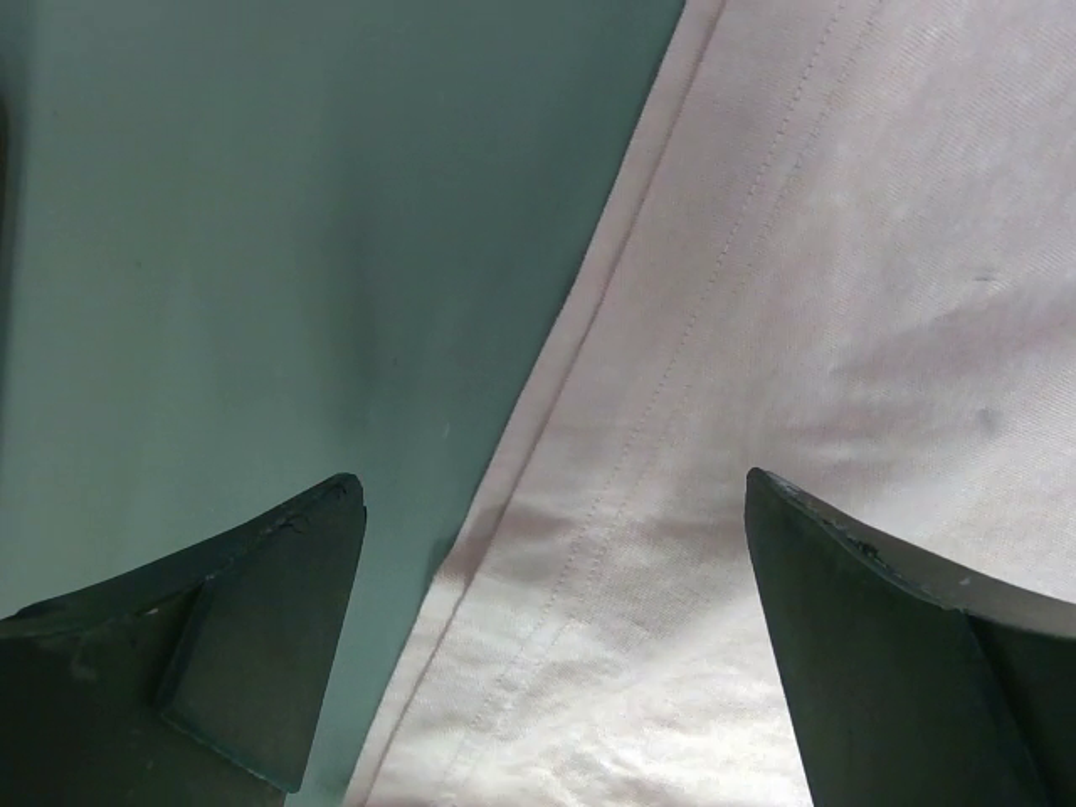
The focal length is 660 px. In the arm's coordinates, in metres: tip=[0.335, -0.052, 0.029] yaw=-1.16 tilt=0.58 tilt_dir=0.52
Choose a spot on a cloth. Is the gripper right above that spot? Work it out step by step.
Cloth: at (824, 295)
Going straight down, the gripper lands at: (554, 468)
Offset right in the image ≈ 0.058 m
Offset up in the image ≈ 0.042 m
Image right, in the arm's axes = (cos(yaw), sin(yaw)) = (cos(-1.16), sin(-1.16)) = (0.399, -0.917)
Image up, in the arm's axes = (-sin(yaw), cos(yaw)) = (0.917, 0.399)
Move = offset right × image right + offset up × image up = 0.058 × (0.399, -0.917) + 0.042 × (0.917, 0.399) = (0.062, -0.036) m
New position = tip + move = (0.335, -0.052) + (0.062, -0.036) = (0.397, -0.088) m
Distance to move = √(0.062² + (-0.036)²) = 0.072 m
Lined up (within 0.02 m)? 0.072 ≥ 0.02, so no
